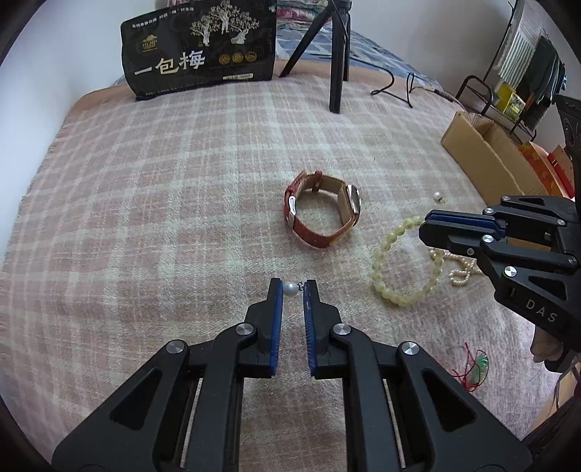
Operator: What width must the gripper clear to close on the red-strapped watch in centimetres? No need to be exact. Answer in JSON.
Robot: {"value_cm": 5}
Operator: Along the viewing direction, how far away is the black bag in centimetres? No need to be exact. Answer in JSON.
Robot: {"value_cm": 23}
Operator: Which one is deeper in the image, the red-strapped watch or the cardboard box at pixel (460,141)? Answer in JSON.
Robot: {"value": "cardboard box"}
